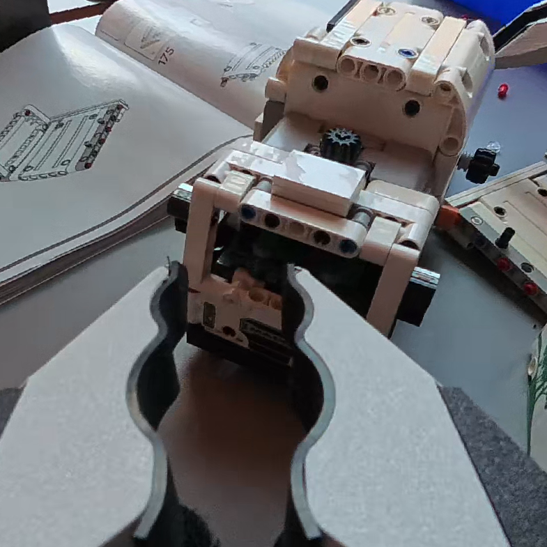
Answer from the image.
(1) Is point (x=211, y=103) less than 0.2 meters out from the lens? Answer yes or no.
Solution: No.
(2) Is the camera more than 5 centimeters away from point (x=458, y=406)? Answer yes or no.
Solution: Yes.
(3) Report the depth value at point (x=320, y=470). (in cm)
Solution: About 7.8 centimeters.
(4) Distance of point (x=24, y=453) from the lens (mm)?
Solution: About 77 millimeters.
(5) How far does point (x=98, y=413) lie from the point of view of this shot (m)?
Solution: About 0.086 meters.
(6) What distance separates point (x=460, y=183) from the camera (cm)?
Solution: About 32.8 centimeters.
